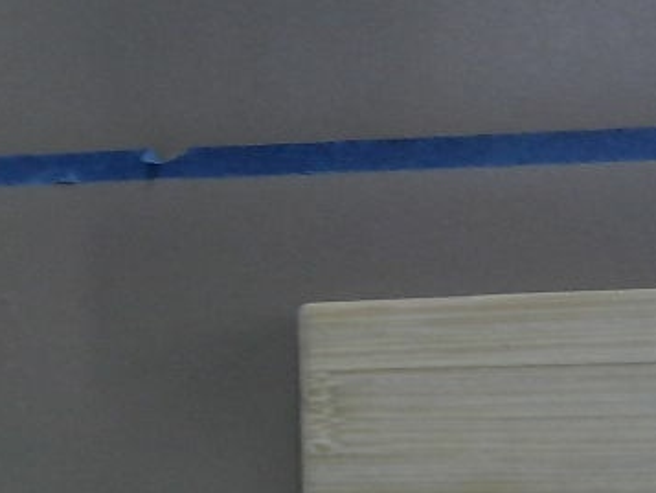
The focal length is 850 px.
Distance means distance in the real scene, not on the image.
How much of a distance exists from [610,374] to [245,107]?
0.138 m

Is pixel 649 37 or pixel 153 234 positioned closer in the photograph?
pixel 649 37

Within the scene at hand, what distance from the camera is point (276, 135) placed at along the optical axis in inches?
10.65

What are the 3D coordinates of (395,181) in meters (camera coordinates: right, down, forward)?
(0.021, -0.020, 0.261)

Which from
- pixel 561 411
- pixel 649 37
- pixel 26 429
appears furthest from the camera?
pixel 26 429

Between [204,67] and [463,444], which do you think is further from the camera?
[204,67]

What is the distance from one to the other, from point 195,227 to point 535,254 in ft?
0.347

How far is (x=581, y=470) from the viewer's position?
0.729 feet

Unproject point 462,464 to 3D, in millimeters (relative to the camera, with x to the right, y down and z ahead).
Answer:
(37, 60, 229)

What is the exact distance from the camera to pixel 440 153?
0.852 feet

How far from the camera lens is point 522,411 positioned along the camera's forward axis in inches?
8.97

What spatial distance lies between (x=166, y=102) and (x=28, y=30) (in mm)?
54

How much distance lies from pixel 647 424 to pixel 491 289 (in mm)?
59

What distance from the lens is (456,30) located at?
264 mm

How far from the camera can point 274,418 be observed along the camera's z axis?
0.258 metres

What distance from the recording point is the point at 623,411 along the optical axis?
22.3cm

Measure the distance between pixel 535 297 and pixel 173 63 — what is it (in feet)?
0.452

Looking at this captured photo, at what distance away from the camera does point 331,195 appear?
0.867 ft

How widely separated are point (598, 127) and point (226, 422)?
0.143m

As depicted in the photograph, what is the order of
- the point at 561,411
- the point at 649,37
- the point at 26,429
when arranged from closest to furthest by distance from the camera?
the point at 561,411
the point at 649,37
the point at 26,429

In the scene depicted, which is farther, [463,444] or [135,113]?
[135,113]

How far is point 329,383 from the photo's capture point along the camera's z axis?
0.786ft

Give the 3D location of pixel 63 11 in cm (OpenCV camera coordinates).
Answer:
(-8.6, -7.7, 29.0)
